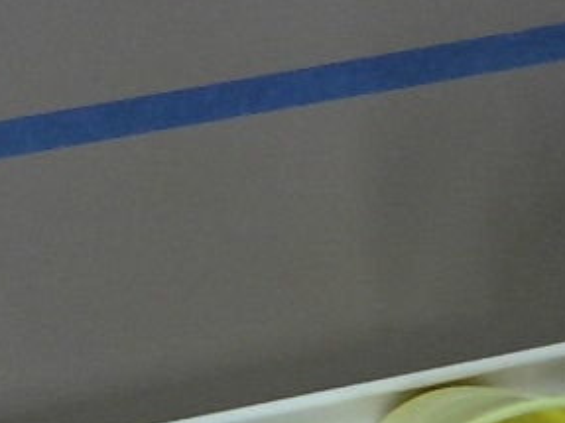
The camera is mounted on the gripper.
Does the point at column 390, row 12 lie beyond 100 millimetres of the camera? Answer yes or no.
yes
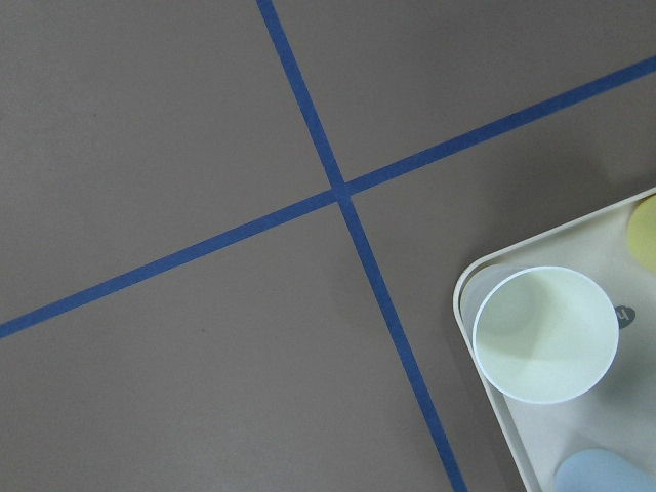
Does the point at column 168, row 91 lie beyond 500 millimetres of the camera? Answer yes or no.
no
